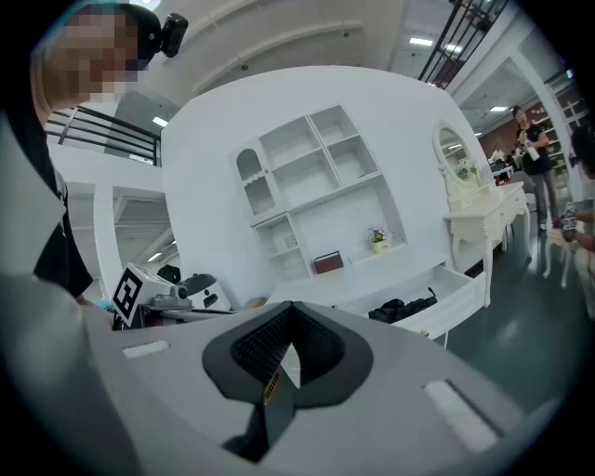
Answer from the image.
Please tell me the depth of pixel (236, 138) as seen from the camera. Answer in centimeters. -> Around 125.2 centimeters
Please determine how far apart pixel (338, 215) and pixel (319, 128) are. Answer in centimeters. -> Around 77.8 centimeters
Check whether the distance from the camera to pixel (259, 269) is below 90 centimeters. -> No
